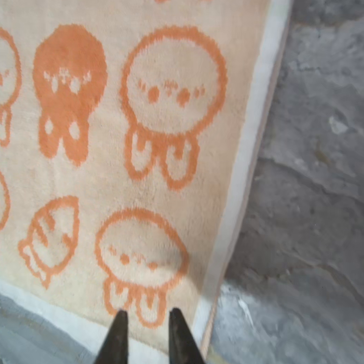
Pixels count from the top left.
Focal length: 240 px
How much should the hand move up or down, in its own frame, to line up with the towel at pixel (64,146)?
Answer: Approximately 1.9 inches up.
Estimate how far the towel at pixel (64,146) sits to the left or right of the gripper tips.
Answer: I'd say 1.8 inches to the left.
